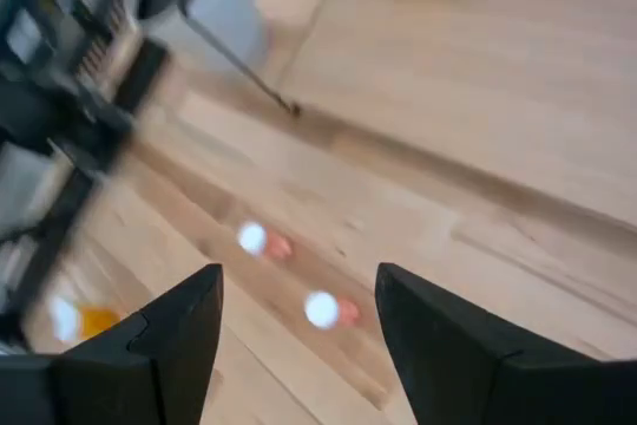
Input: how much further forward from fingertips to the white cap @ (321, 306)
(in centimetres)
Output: 16.3 cm.
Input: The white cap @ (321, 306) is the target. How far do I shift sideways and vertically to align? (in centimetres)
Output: 3.2 cm right, 12.0 cm down.
